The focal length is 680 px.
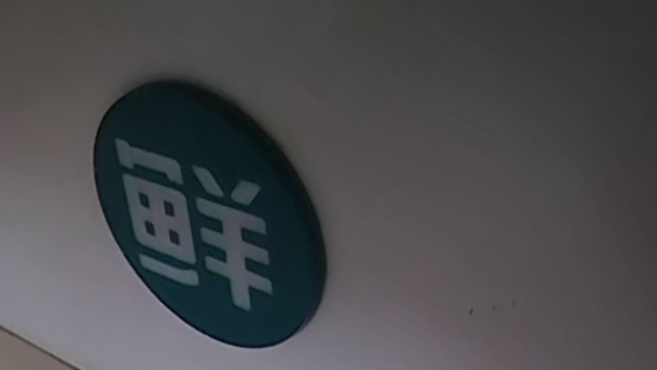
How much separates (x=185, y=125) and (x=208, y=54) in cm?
17.4

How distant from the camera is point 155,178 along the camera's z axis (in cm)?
98.4

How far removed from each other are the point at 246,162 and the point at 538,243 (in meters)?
0.375

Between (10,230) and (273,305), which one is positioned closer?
(273,305)

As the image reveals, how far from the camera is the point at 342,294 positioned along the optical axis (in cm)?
90.5

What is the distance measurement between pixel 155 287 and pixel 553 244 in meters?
0.669

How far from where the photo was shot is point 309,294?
92.6 centimetres

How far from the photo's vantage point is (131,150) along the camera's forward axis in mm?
992

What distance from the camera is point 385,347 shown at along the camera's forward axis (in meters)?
0.910

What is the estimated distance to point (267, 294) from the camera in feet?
3.144

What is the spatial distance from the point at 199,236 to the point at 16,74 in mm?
598

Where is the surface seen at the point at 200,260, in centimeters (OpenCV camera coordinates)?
(-18.9, 11.2, 101.2)

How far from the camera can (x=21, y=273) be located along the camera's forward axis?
5.347ft

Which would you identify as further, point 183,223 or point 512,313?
point 183,223

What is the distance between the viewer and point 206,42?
101.9cm

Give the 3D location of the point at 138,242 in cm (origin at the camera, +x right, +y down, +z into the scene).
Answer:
(-30.2, 9.1, 108.7)

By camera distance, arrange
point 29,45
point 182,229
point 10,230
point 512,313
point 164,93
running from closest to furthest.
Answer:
point 512,313
point 164,93
point 182,229
point 29,45
point 10,230

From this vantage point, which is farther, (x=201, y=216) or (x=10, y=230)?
(x=10, y=230)

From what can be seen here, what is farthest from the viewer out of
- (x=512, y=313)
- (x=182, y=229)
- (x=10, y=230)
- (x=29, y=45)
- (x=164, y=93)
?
(x=10, y=230)

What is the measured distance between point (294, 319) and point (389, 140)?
346 millimetres

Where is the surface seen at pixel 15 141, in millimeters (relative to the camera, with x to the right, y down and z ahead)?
(-654, -91, 1430)

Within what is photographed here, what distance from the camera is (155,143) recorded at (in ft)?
3.139

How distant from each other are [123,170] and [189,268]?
0.177m
